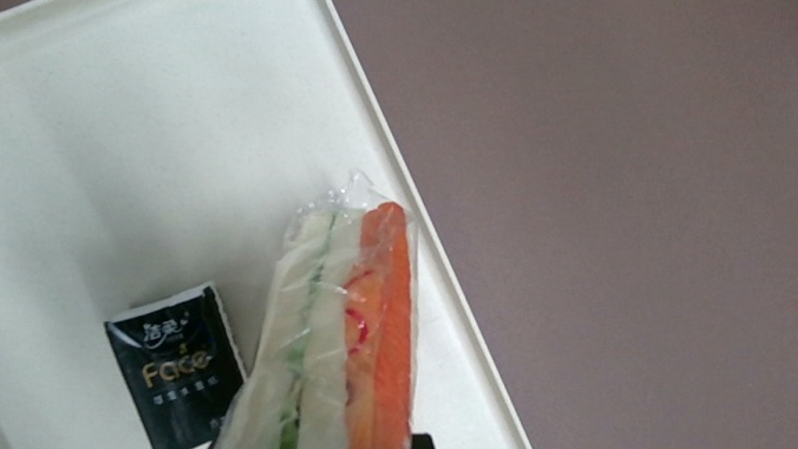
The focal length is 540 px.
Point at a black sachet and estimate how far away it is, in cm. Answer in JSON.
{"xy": [175, 372], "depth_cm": 25.5}
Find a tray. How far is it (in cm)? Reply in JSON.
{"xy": [78, 147], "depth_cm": 27.7}
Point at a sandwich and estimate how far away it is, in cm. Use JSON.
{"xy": [327, 383], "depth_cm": 14.1}
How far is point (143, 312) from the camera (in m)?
0.257
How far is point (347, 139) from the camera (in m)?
0.294
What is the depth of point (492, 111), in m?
0.306
